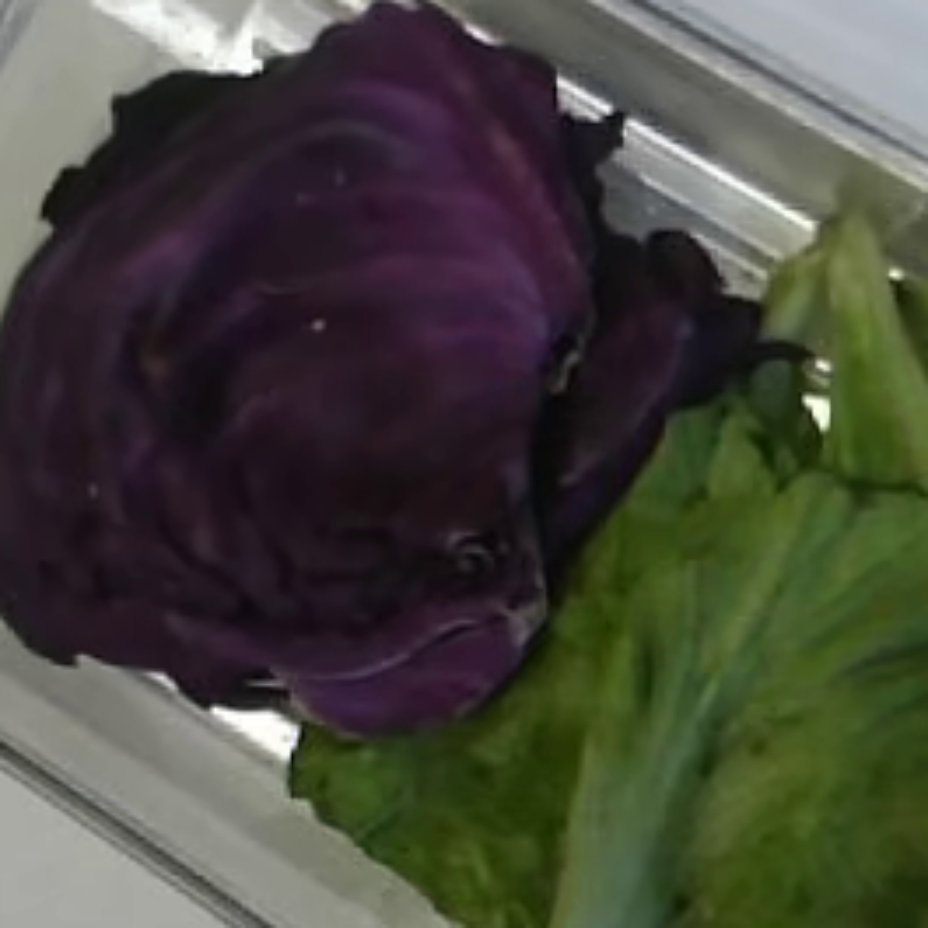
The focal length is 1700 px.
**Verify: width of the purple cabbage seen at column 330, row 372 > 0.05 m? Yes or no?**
Yes.

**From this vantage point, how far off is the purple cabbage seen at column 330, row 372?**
The camera is 0.240 m from the purple cabbage seen at column 330, row 372.

